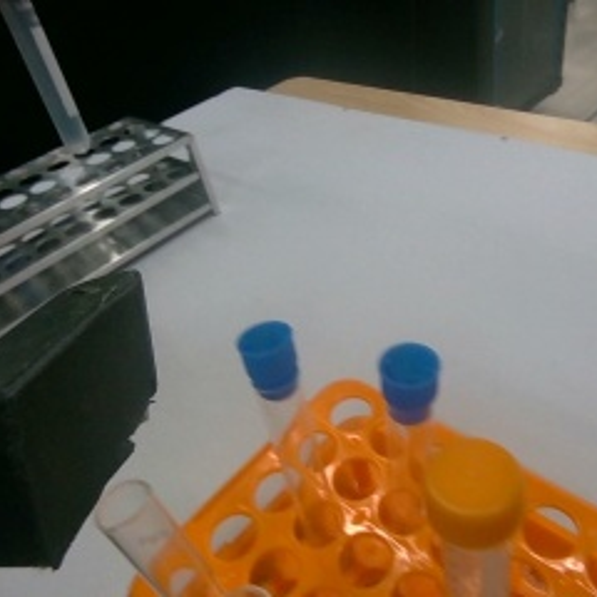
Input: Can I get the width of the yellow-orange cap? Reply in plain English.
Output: The yellow-orange cap is approximately 1.9 cm in width.
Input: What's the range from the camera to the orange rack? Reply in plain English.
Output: Measured from the camera, the orange rack is 18.8 cm away.
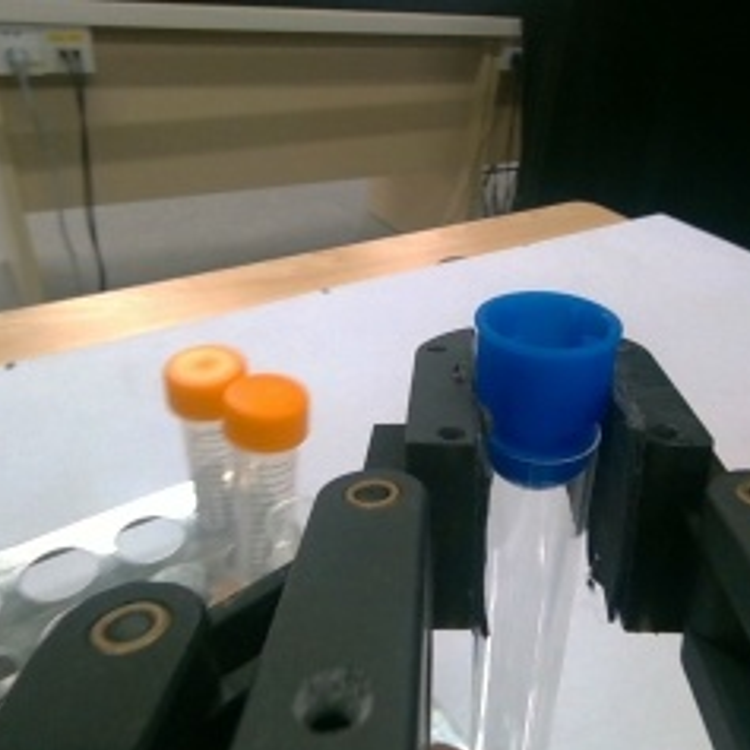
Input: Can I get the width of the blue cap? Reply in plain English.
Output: The blue cap is approximately 1.7 cm in width.
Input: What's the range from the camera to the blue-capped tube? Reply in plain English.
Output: Measured from the camera, the blue-capped tube is 9.7 cm away.
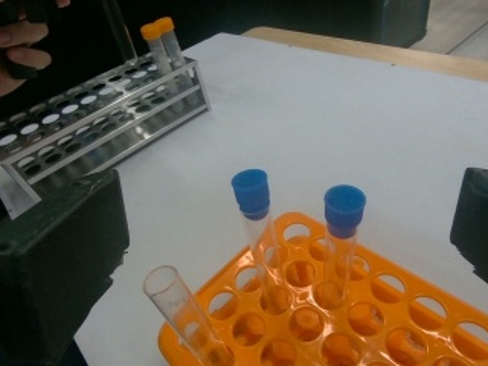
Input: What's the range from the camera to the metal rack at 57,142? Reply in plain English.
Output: Measured from the camera, the metal rack at 57,142 is 35.9 cm away.
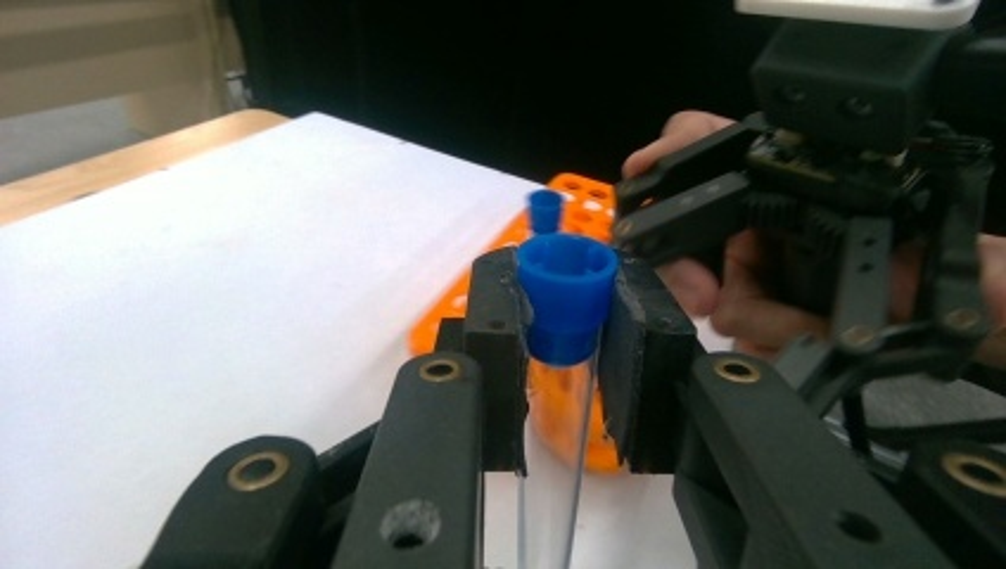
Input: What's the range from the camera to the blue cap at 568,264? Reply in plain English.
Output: Measured from the camera, the blue cap at 568,264 is 10.8 cm away.
